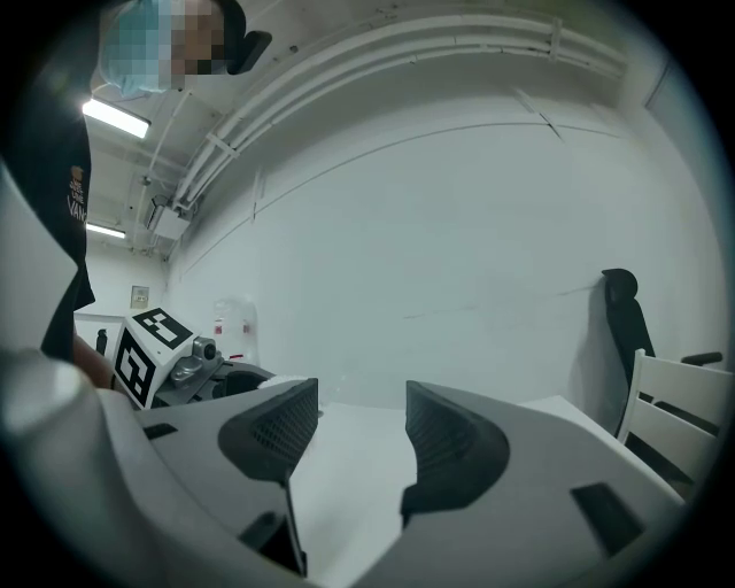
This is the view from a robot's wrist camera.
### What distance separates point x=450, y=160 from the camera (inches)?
Roughly 30.0in

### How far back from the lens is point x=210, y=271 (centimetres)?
Roughly 163.7cm

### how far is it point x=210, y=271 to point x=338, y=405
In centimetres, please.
Roughly 213.9cm

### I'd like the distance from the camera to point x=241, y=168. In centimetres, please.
Roughly 174.9cm

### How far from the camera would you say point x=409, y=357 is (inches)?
Roughly 29.6in

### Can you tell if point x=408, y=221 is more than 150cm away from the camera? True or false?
False

